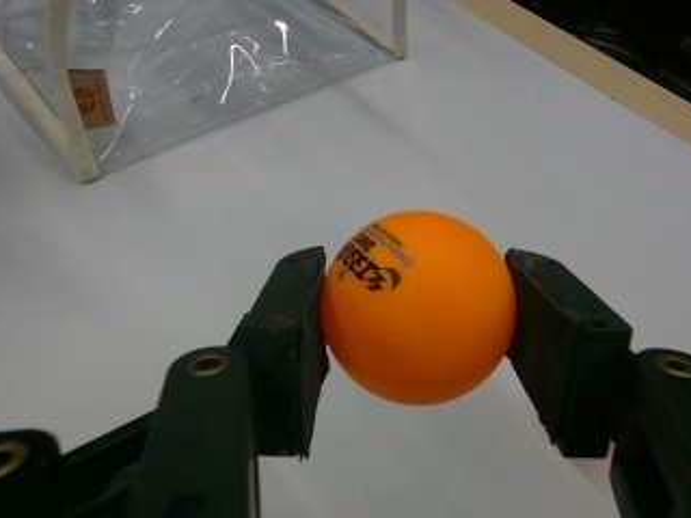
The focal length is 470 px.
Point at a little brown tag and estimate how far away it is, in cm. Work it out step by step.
Location: (87, 80)
Edges: (85, 70), (99, 127)
Size in pixels = √((99 - 85)² + (127 - 70)²) = 59 px
Real size ≈ 3.0 cm
Depth = focal length · real size / size in pixels = 470 · 3.0 / 59 = 23.9 cm
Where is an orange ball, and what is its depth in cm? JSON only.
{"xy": [417, 294], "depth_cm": 7.5}
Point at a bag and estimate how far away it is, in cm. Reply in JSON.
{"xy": [124, 74], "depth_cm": 32.6}
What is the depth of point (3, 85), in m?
0.301
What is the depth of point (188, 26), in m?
0.369
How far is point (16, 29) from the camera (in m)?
0.339
